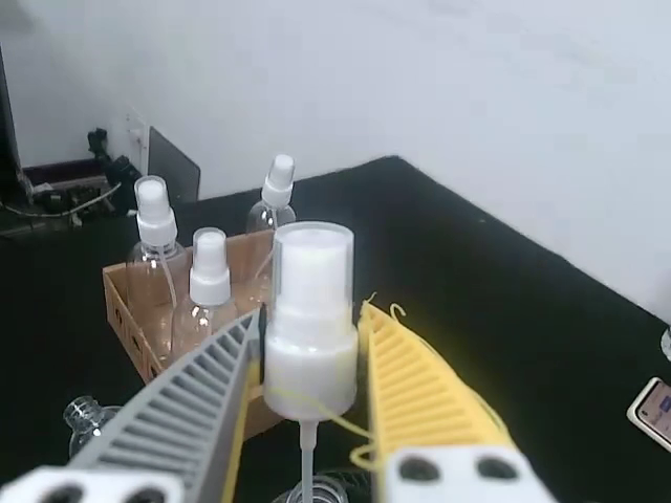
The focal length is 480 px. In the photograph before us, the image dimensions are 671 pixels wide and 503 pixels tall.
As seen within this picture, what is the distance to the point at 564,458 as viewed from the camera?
377 millimetres

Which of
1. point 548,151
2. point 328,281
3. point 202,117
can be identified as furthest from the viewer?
point 202,117

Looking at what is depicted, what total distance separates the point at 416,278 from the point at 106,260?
0.33m

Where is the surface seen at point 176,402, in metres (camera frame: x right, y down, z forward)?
(-0.027, 0.030, 0.090)

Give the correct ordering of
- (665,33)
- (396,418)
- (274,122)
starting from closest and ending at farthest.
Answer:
(396,418) → (665,33) → (274,122)

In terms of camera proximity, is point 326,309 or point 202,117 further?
point 202,117

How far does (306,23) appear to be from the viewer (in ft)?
2.96

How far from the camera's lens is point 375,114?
83.5 centimetres

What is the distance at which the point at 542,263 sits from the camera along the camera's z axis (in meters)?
0.62

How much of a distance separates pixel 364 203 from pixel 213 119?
0.74 m

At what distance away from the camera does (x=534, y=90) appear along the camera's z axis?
2.073ft

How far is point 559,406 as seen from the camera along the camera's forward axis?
425 millimetres

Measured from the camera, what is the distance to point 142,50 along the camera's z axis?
57.01 inches

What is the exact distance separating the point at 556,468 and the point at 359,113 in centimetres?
65.2

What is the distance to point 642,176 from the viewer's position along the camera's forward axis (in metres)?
0.57

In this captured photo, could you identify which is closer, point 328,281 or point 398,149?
point 328,281

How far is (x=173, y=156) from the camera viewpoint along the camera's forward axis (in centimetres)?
148.3

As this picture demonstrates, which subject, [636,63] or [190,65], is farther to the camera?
[190,65]

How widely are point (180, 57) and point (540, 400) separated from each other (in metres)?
1.22

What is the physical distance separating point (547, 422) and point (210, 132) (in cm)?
109.9

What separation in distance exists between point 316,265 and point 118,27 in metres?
1.70

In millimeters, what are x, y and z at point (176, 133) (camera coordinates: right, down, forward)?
(-435, -331, 1427)

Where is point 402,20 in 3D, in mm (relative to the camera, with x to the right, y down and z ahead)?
(124, -350, 749)
